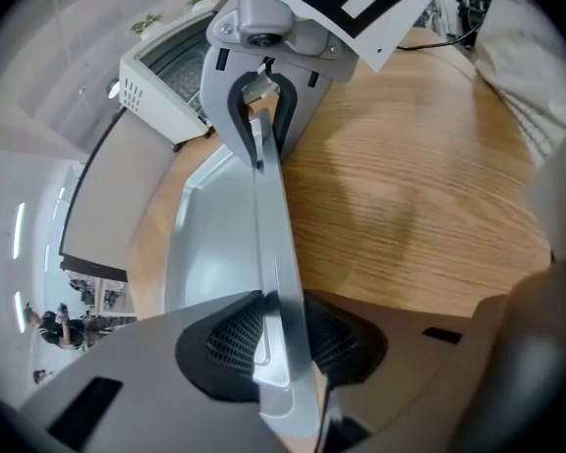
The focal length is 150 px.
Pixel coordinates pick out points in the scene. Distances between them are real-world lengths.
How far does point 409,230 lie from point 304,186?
95mm

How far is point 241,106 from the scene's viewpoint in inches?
3.81

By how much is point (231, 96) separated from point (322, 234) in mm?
124

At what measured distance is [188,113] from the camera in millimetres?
227

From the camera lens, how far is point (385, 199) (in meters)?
0.100

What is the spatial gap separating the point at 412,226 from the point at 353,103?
6.57 inches

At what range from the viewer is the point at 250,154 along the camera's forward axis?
126 mm

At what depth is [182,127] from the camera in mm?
273

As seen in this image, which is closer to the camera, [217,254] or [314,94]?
[314,94]

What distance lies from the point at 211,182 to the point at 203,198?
0.083ft

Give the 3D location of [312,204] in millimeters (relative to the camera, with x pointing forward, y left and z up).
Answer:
(128, -26, 19)

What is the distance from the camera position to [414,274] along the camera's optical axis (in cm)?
7.8

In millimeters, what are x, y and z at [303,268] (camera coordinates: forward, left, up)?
(114, -16, -33)

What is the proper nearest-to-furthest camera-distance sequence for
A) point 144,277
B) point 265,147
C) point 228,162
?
point 265,147 < point 228,162 < point 144,277

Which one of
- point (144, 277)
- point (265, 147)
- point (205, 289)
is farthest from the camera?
point (144, 277)

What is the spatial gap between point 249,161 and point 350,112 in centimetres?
13.7

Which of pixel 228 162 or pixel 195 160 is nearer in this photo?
pixel 228 162

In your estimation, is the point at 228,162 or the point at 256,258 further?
the point at 228,162

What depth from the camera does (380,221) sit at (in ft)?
0.322

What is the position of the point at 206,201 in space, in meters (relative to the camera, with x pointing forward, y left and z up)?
(0.184, 0.102, 0.033)

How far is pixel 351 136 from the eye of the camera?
5.19 inches

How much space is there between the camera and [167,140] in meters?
0.375

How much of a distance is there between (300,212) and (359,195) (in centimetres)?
5.2
